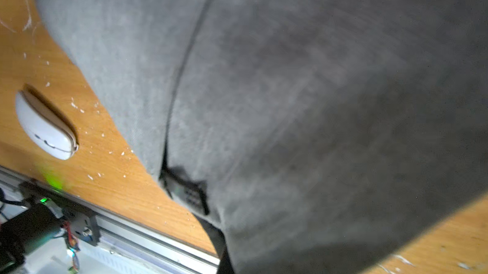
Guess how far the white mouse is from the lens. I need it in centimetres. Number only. 27.6
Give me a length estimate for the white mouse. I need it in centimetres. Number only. 10.5
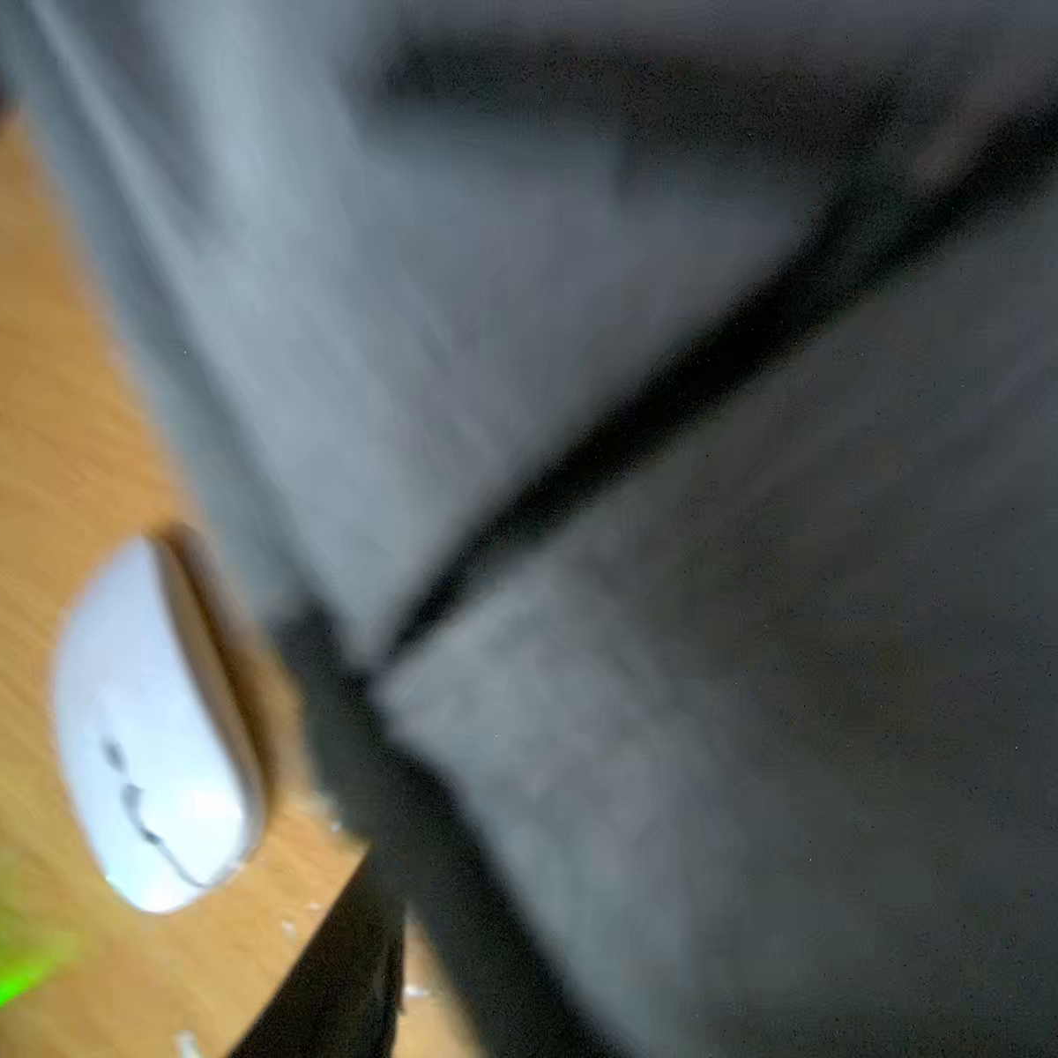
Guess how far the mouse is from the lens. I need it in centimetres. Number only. 17.1
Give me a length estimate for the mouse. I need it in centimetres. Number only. 10.7
